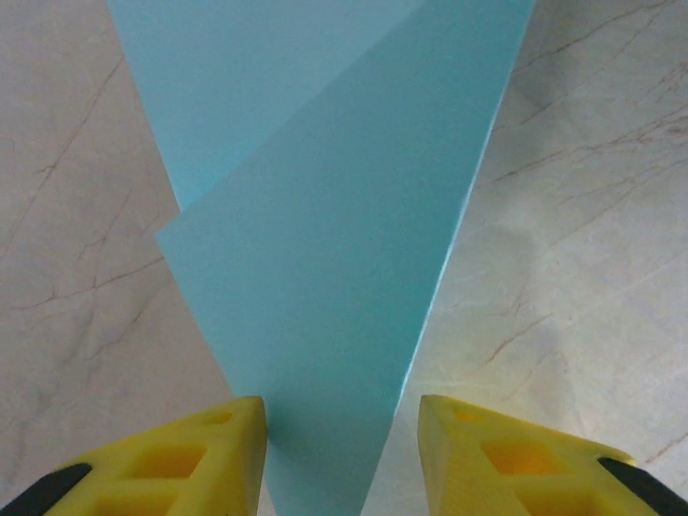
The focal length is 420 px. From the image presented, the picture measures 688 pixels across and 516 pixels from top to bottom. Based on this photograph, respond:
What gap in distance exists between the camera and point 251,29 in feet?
0.381

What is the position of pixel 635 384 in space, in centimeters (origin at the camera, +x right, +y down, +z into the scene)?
(6.7, 2.8, 9.4)

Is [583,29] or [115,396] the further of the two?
[115,396]

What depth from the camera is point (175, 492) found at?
58 millimetres

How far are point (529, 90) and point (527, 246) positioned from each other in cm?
3.8

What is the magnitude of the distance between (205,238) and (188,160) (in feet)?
0.075

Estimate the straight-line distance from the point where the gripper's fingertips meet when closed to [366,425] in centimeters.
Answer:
1.6

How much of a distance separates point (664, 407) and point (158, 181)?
0.139 metres

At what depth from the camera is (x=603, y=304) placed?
96 mm

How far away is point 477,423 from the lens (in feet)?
0.249

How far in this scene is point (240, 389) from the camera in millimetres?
113

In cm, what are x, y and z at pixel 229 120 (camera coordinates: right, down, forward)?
(-3.0, -3.9, 11.7)

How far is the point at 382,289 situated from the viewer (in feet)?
0.349

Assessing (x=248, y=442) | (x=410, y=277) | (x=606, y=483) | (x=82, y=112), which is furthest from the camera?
(x=82, y=112)

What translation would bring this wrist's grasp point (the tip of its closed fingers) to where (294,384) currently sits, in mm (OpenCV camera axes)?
(-12, -3, 17)

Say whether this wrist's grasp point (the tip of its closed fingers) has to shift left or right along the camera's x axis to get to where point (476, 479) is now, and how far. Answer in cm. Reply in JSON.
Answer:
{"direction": "right", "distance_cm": 1.9}

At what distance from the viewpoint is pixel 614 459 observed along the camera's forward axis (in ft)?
0.209

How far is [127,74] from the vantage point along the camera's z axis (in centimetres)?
12.4

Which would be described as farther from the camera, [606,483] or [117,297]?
[117,297]

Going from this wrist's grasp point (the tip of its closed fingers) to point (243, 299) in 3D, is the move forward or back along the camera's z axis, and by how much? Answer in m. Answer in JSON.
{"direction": "forward", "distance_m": 0.021}

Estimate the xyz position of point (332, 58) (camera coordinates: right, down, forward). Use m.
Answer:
(-0.001, -0.054, 0.112)

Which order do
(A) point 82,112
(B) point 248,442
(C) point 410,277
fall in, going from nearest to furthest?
(B) point 248,442 < (C) point 410,277 < (A) point 82,112

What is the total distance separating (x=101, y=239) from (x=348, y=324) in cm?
7.8

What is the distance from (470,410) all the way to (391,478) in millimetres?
36

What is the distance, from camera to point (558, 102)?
0.099 m

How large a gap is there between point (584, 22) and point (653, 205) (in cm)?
4.6

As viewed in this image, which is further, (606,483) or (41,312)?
(41,312)
